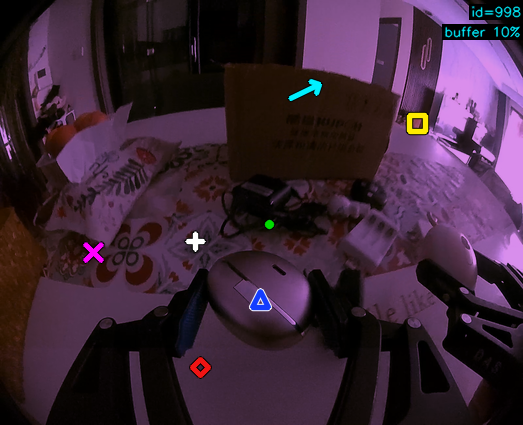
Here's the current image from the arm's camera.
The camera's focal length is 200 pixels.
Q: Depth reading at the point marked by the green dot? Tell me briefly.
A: Around 21.0 centimetres.
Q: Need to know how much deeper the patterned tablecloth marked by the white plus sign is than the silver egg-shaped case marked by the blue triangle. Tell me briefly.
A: It's 11.4 centimetres deeper.
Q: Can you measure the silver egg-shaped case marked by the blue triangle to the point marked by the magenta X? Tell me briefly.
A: About 22.3 centimetres apart.
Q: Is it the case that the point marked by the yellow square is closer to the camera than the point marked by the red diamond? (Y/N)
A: N
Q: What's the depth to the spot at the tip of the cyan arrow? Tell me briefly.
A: About 17.4 centimetres.
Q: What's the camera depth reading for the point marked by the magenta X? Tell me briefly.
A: Roughly 18.1 centimetres from the viewpoint.
